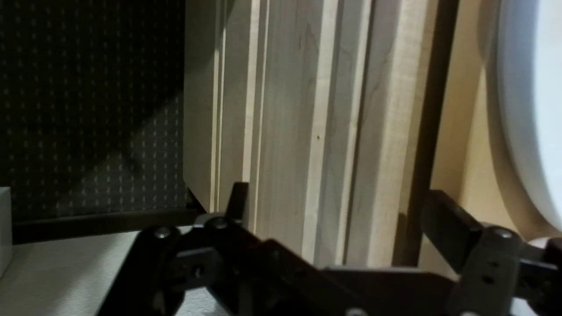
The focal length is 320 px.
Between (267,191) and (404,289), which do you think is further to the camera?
(267,191)

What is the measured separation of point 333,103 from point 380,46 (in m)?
0.05

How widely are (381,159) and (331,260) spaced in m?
0.09

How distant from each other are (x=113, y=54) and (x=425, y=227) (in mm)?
767

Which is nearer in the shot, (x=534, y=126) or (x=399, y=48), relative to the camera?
(x=534, y=126)

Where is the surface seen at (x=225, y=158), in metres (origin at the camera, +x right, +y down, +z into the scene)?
(-0.078, -0.002, 0.443)

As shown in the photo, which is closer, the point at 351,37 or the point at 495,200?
the point at 495,200

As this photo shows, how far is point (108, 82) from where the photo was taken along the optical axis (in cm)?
72.7

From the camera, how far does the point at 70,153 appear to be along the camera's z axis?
72.3 centimetres

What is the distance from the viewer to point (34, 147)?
692mm

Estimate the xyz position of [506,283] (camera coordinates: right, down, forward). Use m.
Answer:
(0.059, 0.033, 0.085)

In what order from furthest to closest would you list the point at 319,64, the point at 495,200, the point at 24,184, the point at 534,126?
the point at 24,184 → the point at 319,64 → the point at 495,200 → the point at 534,126

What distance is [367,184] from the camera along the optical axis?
0.625ft

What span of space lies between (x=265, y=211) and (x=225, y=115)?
0.17 m

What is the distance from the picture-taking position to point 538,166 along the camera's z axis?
0.482ft

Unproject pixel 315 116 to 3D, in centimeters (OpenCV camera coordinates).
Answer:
(2.5, -3.2, 23.9)

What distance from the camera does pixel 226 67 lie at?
1.414 ft

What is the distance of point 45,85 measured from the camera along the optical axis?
26.79 inches

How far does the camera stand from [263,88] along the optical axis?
12.90 inches

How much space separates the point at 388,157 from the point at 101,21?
2.466 feet

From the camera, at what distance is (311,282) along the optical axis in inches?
3.20

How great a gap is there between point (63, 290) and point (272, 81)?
1.810ft

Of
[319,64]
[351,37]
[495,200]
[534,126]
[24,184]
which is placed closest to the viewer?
[534,126]
